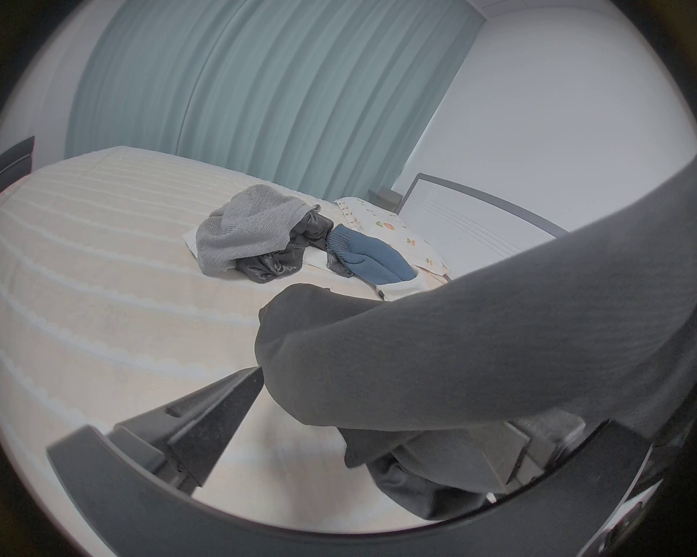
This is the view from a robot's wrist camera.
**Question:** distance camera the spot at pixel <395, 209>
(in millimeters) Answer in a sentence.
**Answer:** The spot at pixel <395, 209> lies at roughly 1316mm from the camera.

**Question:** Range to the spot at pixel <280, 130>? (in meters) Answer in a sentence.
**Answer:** The spot at pixel <280, 130> sits 1.041m from the camera.

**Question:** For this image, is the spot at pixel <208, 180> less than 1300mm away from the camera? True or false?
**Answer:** True

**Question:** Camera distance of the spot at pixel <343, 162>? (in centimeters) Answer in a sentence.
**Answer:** From where the picture was taken, the spot at pixel <343, 162> is about 131.2cm away.

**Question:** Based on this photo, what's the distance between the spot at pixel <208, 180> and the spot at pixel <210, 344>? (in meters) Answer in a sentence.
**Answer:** The spot at pixel <210, 344> lies at a distance from the spot at pixel <208, 180> of about 0.746m.

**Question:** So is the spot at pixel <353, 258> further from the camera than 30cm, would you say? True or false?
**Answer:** True

